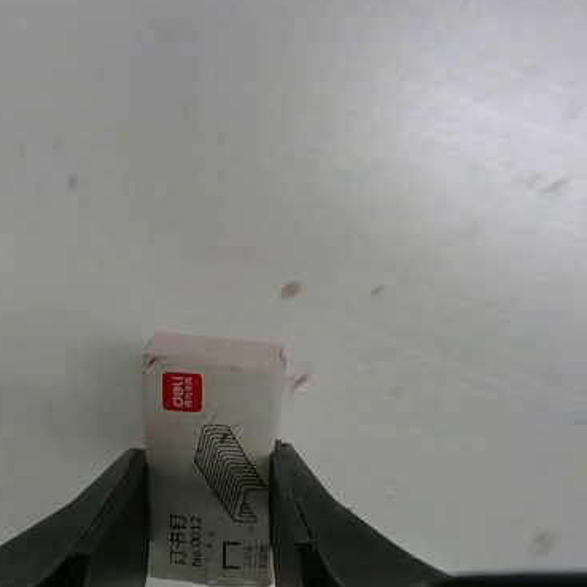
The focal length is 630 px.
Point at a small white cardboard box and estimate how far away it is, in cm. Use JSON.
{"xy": [215, 454], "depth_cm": 13.8}
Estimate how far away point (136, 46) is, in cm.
18.1
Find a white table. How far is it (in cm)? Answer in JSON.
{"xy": [438, 183], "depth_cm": 18.1}
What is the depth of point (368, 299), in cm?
18.8
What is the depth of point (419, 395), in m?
0.191
